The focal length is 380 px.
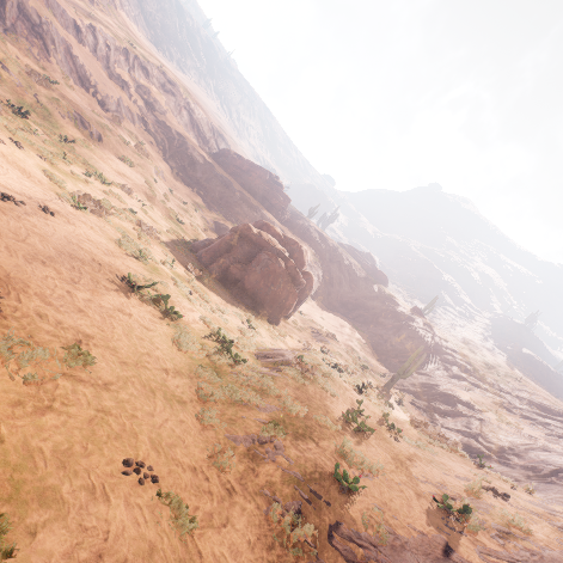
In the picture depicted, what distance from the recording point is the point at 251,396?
32.0ft

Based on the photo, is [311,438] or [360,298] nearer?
[311,438]

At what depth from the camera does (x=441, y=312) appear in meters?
72.7

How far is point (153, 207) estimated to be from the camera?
1124 inches

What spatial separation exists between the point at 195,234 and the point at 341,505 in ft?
87.8

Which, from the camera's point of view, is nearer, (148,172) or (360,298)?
(148,172)

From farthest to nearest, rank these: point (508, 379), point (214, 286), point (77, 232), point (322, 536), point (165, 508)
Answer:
point (508, 379)
point (214, 286)
point (77, 232)
point (322, 536)
point (165, 508)

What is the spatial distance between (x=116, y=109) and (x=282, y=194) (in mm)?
23075

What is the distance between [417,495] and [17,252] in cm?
1019

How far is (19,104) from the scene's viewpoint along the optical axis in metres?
23.4

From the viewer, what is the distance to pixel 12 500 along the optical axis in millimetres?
4207

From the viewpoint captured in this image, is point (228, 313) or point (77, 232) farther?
point (228, 313)

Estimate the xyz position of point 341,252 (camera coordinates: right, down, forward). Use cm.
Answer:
(969, -459, 5976)

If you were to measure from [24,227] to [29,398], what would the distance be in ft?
19.0

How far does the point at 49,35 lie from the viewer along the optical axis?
3361cm

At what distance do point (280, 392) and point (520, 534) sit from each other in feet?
21.4

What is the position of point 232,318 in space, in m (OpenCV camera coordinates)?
(-2.24, 1.75, 18.66)

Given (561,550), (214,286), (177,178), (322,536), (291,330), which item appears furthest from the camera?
(177,178)

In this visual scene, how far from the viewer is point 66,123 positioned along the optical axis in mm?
26485

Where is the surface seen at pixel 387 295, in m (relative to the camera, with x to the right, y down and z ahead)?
(16.64, 2.18, 57.76)

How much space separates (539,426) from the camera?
36322mm

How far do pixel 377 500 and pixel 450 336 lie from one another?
2365 inches

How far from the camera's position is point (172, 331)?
428 inches
